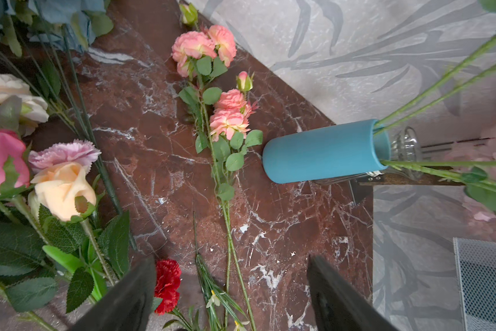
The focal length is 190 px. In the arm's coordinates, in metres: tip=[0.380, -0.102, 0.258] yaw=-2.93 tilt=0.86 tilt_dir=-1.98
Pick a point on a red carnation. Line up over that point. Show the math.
Red carnation: pixel (168, 271)
Going straight down, the gripper lands at: (141, 221)
Offset right in the picture ≈ 0.032 m
Offset up in the picture ≈ -0.061 m
Picture right, in the arm's axes = (cos(yaw), sin(yaw)) = (cos(-2.93), sin(-2.93)) = (-0.978, -0.210)
Picture up, in the arm's axes = (-sin(yaw), cos(yaw)) = (0.210, -0.978)
Move = offset right · picture right + offset up · picture up = 0.032 · (-0.978, -0.210) + (-0.061) · (0.210, -0.978) = (-0.044, 0.053) m
Target = tip + move = (0.380, -0.102) + (-0.044, 0.053) = (0.336, -0.049) m
Distance to move = √((-0.044)² + 0.053²) = 0.069 m
Lined up before the move (within 0.02 m)? 0.069 ≥ 0.02, so no
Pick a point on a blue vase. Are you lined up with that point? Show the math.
Blue vase: pixel (341, 150)
Going straight down, the gripper lands at: (141, 221)
Offset right in the picture ≈ 0.247 m
Offset up in the picture ≈ 0.098 m
Picture right, in the arm's axes = (cos(yaw), sin(yaw)) = (cos(-2.93), sin(-2.93)) = (-0.978, -0.210)
Picture up, in the arm's axes = (-sin(yaw), cos(yaw)) = (0.210, -0.978)
Move = offset right · picture right + offset up · picture up = 0.247 · (-0.978, -0.210) + 0.098 · (0.210, -0.978) = (-0.221, -0.148) m
Target = tip + move = (0.380, -0.102) + (-0.221, -0.148) = (0.159, -0.250) m
Distance to move = √((-0.221)² + (-0.148)²) = 0.266 m
Lined up (within 0.02 m)? 0.266 ≥ 0.02, so no
